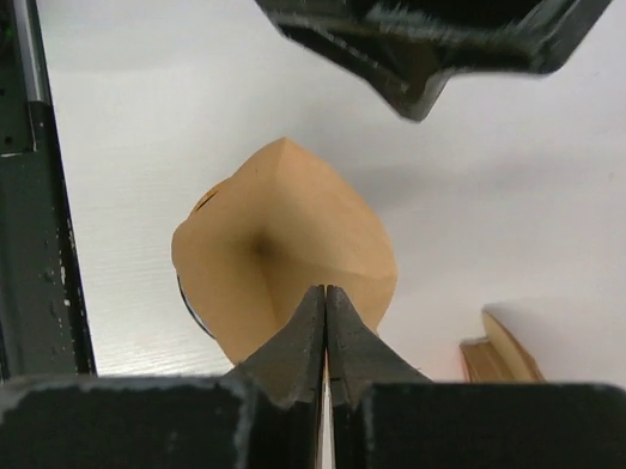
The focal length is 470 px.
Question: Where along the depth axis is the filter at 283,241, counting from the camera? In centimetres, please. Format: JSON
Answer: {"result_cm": 28.4}

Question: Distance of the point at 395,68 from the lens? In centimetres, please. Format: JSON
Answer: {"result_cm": 17.1}

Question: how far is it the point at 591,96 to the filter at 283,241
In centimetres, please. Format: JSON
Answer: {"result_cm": 38.9}

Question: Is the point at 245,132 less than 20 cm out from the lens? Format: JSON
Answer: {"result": false}

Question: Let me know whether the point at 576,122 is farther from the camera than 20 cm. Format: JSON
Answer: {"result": true}

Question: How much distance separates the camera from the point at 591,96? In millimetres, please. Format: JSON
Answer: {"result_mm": 480}

